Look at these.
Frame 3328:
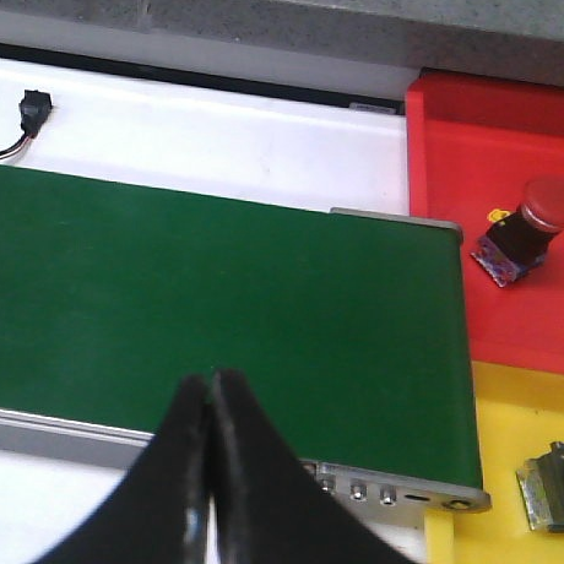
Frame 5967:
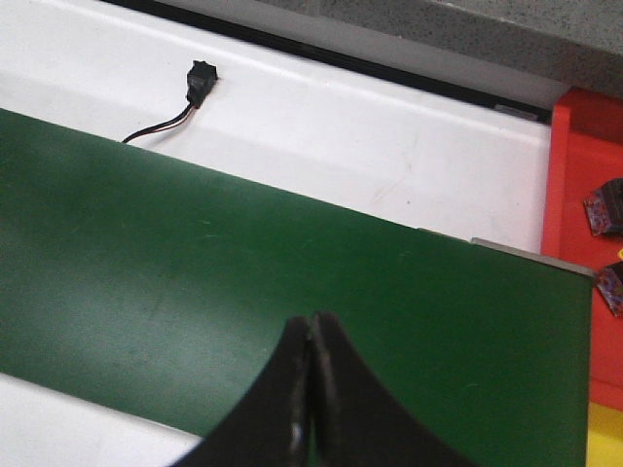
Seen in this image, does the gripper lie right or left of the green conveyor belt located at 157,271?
right
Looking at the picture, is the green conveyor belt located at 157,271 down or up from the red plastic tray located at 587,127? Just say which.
down
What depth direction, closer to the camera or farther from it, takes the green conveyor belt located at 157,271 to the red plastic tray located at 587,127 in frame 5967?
farther
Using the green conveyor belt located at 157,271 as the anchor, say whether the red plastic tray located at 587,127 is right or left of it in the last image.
right
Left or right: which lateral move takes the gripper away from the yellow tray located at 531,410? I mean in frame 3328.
left
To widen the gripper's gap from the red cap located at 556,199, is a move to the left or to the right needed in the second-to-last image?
left
